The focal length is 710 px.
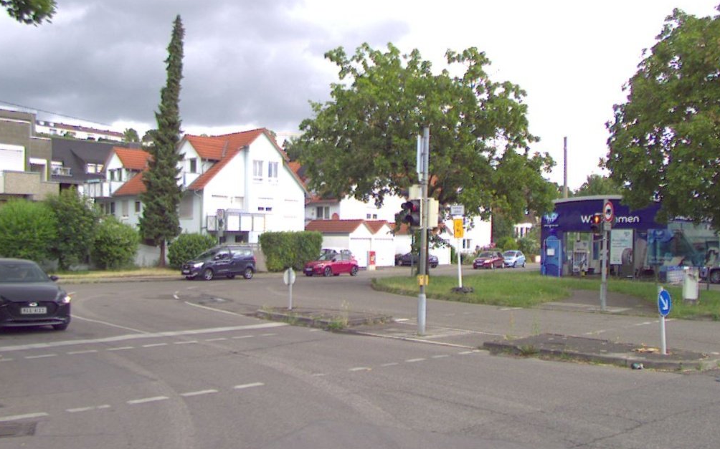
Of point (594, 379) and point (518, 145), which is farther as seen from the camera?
point (518, 145)

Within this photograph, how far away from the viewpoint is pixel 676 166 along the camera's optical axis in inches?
827

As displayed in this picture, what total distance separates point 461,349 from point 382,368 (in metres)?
2.68

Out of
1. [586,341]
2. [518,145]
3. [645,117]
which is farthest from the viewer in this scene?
[518,145]

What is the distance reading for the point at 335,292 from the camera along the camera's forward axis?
2595 cm

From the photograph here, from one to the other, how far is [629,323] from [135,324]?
37.9 feet

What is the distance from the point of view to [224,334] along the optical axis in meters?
13.8

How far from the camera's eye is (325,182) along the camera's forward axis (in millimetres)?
29846

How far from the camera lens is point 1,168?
38.1 m

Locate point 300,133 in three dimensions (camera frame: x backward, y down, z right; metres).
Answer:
(-29.33, -3.60, -2.49)

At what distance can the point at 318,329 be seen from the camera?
1508cm

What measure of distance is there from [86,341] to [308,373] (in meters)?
5.12

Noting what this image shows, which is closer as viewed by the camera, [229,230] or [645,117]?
[645,117]

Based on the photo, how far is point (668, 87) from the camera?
71.7 ft

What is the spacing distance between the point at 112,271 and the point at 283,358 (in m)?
30.8

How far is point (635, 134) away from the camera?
74.3 ft

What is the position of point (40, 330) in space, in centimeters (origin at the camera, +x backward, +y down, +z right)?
(-1392, 207, -652)

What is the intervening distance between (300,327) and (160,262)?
1151 inches

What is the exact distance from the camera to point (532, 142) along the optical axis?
33617 millimetres

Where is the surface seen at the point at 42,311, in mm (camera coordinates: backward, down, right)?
(-13438, 1637, -6246)

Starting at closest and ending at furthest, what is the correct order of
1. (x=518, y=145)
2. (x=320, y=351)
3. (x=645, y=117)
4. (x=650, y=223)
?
(x=320, y=351) → (x=645, y=117) → (x=518, y=145) → (x=650, y=223)

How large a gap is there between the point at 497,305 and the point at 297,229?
36372mm

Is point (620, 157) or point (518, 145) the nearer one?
point (620, 157)
